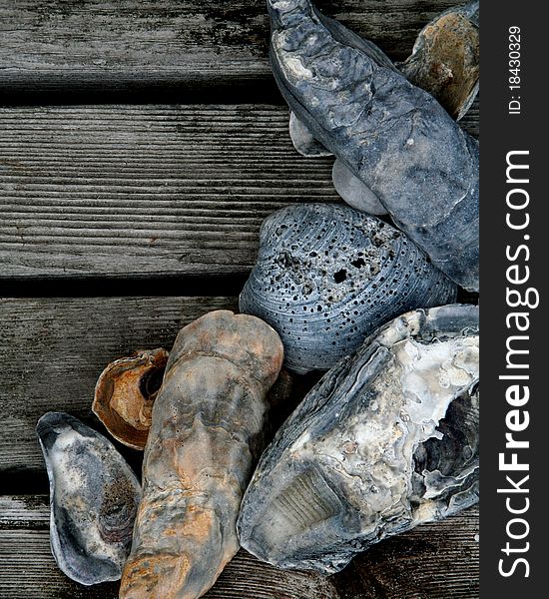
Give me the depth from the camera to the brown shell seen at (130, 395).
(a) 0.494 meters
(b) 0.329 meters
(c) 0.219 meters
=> (a)
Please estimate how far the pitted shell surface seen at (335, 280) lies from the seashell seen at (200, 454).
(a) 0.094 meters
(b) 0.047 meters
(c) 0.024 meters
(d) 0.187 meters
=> (a)
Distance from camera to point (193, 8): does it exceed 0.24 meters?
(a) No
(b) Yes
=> (b)
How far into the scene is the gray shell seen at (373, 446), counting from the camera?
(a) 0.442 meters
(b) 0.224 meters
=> (a)
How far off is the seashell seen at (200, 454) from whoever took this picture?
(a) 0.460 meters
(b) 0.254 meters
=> (a)
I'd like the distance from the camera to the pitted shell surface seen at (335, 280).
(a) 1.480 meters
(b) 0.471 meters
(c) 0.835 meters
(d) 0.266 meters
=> (b)
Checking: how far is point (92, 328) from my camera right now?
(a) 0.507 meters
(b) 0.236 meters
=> (a)
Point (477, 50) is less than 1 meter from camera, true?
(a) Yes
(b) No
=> (a)
